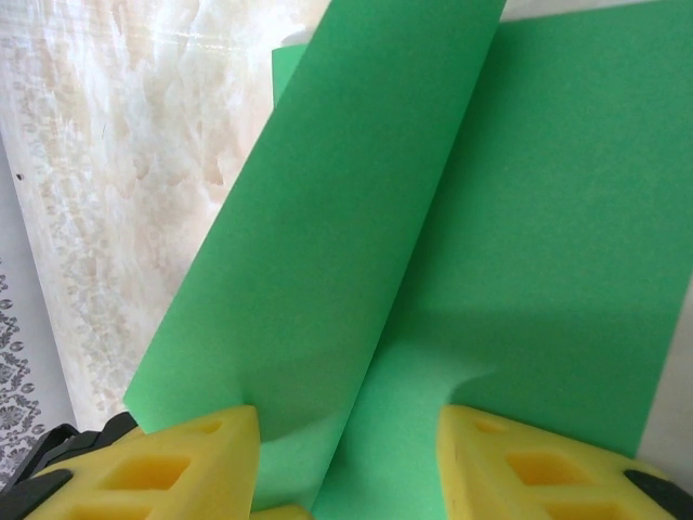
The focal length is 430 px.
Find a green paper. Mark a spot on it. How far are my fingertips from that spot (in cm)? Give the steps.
Where the fingertips would meet: at (349, 425), depth: about 9.3 cm
Green paper: at (273, 324), depth: about 8.2 cm
Forward = object depth - fingertip depth = 8.2 - 9.3 = -1.1 cm
Right of the fingertips: about -1.5 cm
Down from the fingertips: about -2.4 cm
Straight-line distance = sqrt(forward^2 + right^2 + down^2) = sqrt((-1.1)^2 + (-1.5)^2 + (-2.4)^2) = 3.0 cm
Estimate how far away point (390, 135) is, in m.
0.073
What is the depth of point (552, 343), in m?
0.072
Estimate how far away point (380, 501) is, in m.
0.109
